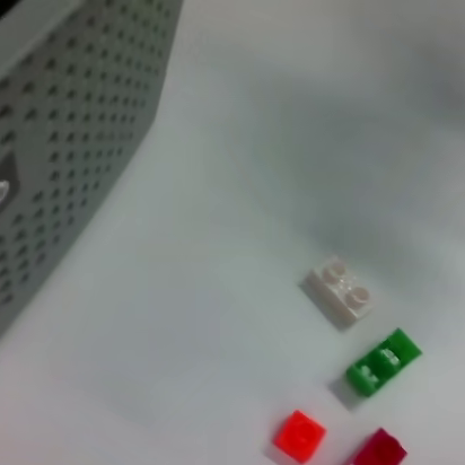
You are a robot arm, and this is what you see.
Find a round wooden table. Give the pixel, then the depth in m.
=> This image doesn't seem to have a round wooden table in it.
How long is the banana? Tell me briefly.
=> I can't tell, because I don't see any banana.
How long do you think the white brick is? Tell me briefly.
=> My estimate is 0.030m.
